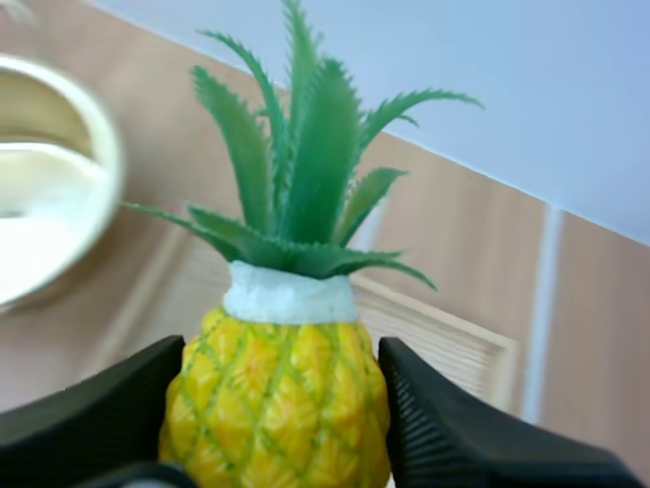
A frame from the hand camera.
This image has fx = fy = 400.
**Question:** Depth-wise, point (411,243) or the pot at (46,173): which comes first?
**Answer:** That would be the pot at (46,173).

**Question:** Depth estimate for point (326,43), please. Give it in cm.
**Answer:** It's 30.3 cm away.

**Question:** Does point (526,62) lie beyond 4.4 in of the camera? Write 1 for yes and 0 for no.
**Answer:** 1

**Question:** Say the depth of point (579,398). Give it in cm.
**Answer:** Roughly 31.1 cm from the viewpoint.

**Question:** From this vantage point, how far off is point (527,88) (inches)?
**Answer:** Its depth is about 11.0 in.

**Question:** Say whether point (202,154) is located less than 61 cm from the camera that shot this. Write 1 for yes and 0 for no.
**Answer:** 1

